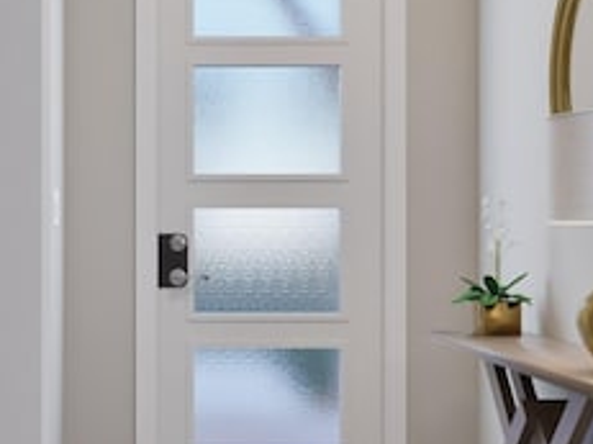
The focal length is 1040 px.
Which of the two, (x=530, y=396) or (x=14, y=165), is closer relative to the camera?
(x=14, y=165)

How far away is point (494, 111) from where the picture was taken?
3.87 meters

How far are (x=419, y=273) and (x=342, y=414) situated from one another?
61 centimetres

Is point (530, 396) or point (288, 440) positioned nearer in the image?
point (530, 396)

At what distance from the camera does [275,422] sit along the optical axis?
156 inches

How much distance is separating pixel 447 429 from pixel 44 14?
8.01ft

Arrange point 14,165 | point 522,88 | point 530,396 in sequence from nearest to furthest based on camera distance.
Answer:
point 14,165
point 530,396
point 522,88

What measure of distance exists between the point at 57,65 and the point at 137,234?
0.70m

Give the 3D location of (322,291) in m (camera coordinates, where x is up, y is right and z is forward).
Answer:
(-0.26, 0.09, 4.00)

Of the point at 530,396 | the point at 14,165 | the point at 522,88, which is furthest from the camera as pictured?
the point at 522,88

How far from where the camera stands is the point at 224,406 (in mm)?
3945

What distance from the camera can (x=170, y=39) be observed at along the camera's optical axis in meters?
3.93

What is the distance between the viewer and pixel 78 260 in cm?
383

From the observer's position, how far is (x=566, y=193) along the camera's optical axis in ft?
8.36

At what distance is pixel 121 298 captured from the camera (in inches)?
152

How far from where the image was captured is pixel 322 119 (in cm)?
402

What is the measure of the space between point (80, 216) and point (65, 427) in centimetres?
79

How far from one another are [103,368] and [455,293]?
1.35 meters

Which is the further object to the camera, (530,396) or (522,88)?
(522,88)

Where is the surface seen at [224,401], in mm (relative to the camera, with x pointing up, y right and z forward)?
(-683, -276, 3947)

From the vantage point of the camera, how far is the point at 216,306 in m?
3.95

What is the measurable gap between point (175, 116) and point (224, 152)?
0.23 m

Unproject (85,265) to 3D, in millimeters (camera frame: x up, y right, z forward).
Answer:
(-164, -790, 3838)
